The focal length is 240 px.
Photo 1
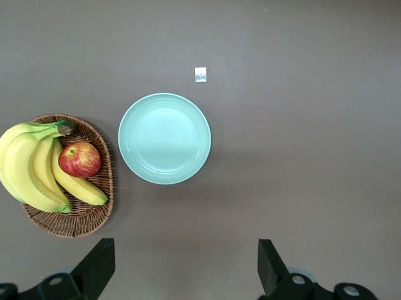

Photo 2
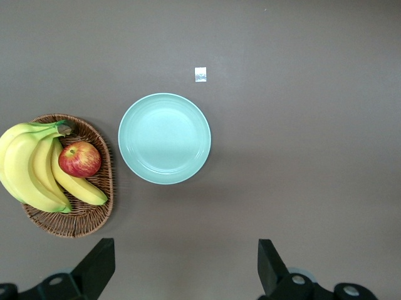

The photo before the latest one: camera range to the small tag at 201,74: 20 inches
